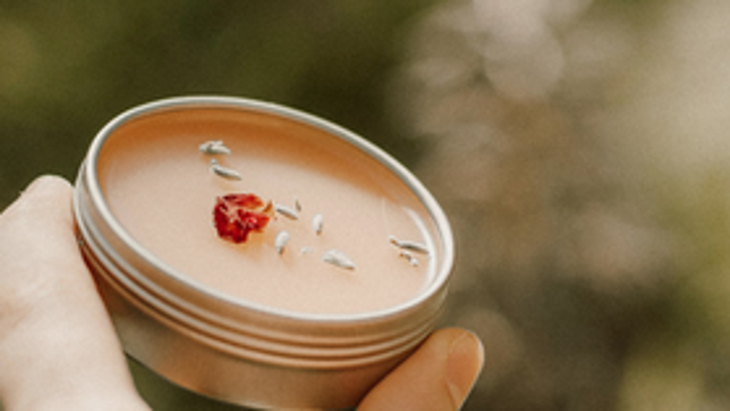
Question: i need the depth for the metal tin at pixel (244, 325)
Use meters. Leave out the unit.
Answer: 0.26

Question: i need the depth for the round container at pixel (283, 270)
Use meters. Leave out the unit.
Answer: 0.29

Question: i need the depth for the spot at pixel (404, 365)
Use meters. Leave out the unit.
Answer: 0.28

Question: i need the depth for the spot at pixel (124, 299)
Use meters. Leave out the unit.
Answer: 0.27

